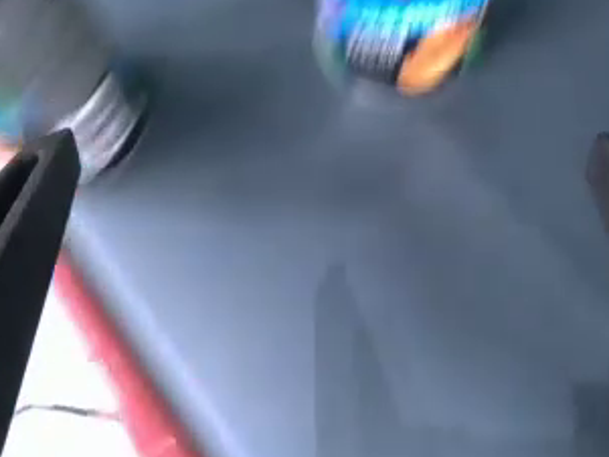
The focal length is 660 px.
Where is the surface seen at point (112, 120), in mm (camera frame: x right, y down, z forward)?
(-68, -38, 227)

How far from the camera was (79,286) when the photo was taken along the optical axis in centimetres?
23.5

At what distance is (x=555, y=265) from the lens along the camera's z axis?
0.231m

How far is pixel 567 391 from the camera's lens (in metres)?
0.216

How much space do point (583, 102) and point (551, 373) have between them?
103 millimetres

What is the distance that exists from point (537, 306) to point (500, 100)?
7.9 cm

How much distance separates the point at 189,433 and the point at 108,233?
0.076 meters

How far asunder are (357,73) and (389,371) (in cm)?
10.5

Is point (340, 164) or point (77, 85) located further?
point (340, 164)

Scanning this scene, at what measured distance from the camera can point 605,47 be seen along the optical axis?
0.261 metres

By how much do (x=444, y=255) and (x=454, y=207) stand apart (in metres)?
0.019

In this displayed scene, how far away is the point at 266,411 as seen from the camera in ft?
0.706

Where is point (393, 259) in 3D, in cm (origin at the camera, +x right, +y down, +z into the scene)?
(2.9, 1.1, 23.2)

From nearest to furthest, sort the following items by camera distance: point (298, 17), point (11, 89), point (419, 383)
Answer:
1. point (11, 89)
2. point (419, 383)
3. point (298, 17)

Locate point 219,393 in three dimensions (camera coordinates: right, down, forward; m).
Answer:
(-0.028, 0.053, 0.218)

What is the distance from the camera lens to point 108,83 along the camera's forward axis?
21.4cm

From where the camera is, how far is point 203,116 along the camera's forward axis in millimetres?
256

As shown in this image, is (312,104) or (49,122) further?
(312,104)

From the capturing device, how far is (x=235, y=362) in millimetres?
221

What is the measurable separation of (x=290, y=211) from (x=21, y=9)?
0.374 feet

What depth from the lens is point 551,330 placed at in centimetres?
22.3

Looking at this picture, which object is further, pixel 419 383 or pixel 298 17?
pixel 298 17

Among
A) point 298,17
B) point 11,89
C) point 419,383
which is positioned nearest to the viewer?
point 11,89
